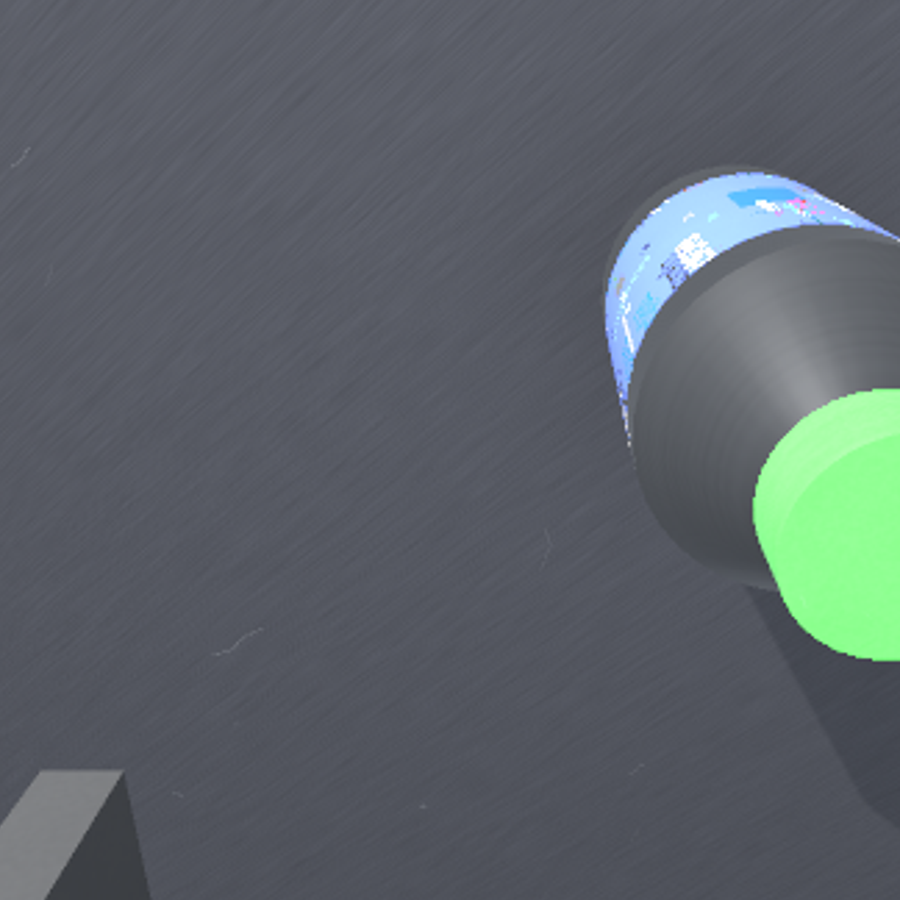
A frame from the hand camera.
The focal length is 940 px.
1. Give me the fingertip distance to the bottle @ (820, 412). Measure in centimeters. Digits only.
5.3
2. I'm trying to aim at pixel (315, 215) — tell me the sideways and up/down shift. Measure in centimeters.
left by 6.2, up by 4.2
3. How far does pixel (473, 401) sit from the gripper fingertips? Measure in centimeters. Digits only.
14.6
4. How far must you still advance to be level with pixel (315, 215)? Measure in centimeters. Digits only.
14.2
